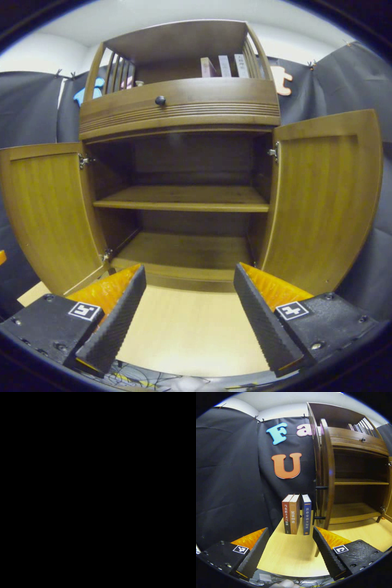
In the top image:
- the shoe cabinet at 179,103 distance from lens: 0.379 metres
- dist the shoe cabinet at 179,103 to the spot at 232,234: 0.684 metres
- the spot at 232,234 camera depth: 0.818 metres
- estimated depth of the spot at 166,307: 0.465 metres
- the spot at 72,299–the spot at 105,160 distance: 0.614 metres
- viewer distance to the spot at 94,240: 0.518 metres
